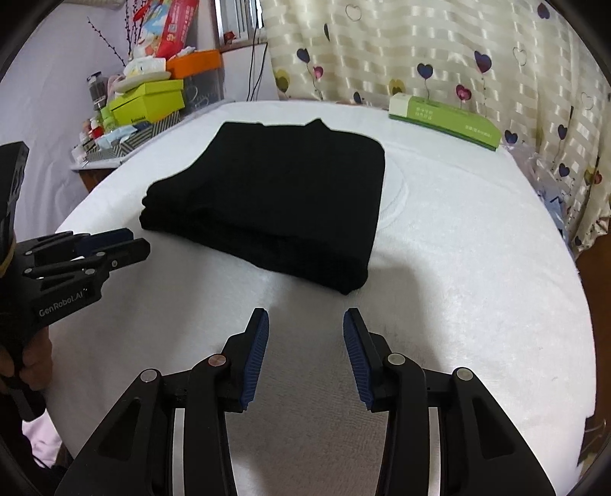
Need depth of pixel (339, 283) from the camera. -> 14.0 centimetres.
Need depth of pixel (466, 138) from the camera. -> 33.4 centimetres.
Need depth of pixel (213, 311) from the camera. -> 14.1 centimetres.
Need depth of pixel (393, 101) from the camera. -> 36.4 centimetres.
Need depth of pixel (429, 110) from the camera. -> 33.9 centimetres.
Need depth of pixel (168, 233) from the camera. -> 19.4 centimetres.
